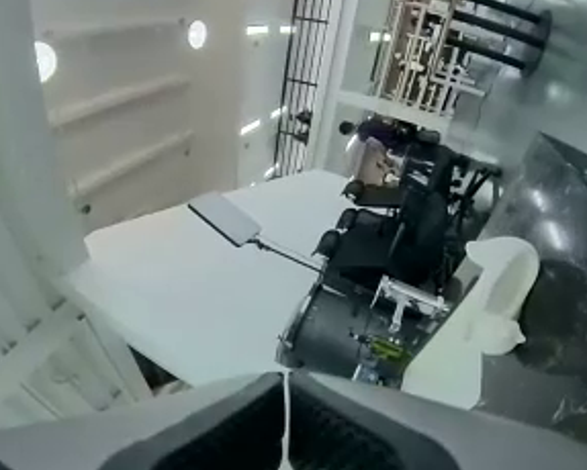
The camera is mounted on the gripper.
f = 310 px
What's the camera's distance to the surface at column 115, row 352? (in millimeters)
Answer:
2475 millimeters.
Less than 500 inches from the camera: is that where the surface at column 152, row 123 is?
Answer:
Yes.
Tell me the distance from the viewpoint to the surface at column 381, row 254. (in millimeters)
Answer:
2243 millimeters.
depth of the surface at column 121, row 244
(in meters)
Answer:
3.01 meters.
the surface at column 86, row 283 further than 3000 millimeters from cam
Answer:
No.
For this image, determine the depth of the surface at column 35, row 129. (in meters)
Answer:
1.23 meters.
